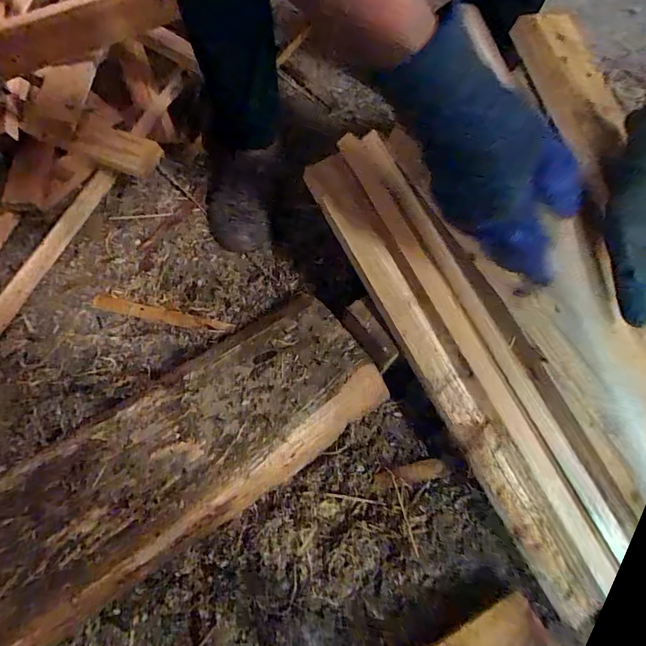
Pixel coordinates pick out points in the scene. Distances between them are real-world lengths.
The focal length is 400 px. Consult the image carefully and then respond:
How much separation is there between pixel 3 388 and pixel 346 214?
42.7 centimetres

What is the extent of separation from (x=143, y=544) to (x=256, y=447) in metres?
0.120

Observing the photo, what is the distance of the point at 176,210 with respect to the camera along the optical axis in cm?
56.5

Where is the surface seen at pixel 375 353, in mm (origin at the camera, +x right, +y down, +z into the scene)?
(55, 32, 424)

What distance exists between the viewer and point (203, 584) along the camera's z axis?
14.62 inches

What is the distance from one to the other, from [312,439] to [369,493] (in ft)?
0.271

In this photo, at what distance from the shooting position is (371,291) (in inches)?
16.16

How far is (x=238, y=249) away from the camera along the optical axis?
536mm

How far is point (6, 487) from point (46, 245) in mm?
291

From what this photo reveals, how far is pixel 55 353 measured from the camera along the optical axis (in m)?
0.475

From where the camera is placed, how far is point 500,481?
370mm

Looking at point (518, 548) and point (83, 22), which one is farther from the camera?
point (83, 22)

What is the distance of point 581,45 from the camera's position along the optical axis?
34.6 centimetres

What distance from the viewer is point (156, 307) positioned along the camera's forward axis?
1.639 ft

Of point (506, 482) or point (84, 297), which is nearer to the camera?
point (506, 482)

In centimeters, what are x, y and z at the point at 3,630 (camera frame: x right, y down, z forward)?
(-24.6, 23.6, 31.1)

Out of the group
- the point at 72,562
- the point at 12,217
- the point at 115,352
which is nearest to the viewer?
the point at 72,562

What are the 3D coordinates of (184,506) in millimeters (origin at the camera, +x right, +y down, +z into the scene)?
(-122, 161, 356)

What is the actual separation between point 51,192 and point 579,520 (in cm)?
72.4

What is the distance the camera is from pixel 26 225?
1.776ft

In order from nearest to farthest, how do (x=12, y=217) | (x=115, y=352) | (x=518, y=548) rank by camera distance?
(x=518, y=548), (x=115, y=352), (x=12, y=217)

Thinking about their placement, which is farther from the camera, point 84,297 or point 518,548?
point 84,297

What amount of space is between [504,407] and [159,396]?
33.3 centimetres
